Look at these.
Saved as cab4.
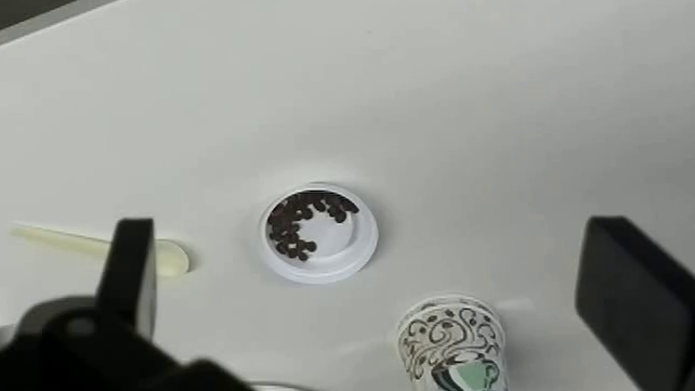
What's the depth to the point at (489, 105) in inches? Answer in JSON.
{"answer_in": 23.0}
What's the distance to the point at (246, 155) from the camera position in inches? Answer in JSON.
{"answer_in": 23.4}
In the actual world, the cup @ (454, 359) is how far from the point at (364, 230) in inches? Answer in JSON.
{"answer_in": 4.6}
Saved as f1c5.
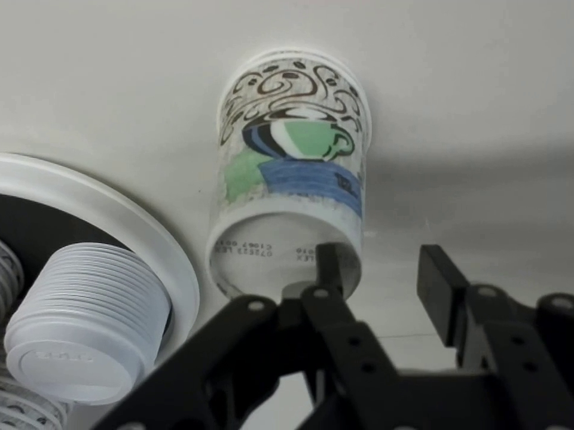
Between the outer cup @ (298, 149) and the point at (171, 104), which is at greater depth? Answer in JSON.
{"answer": "point at (171, 104)"}
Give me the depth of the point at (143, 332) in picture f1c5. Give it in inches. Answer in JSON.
{"answer_in": 11.3}
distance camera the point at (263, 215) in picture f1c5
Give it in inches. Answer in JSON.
{"answer_in": 6.2}
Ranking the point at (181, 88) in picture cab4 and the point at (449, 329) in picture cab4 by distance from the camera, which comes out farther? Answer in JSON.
{"answer": "point at (449, 329) in picture cab4"}
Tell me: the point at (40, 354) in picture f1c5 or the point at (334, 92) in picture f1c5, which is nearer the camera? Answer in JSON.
{"answer": "point at (334, 92) in picture f1c5"}
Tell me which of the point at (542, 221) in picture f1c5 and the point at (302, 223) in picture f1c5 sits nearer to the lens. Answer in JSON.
{"answer": "point at (302, 223) in picture f1c5"}
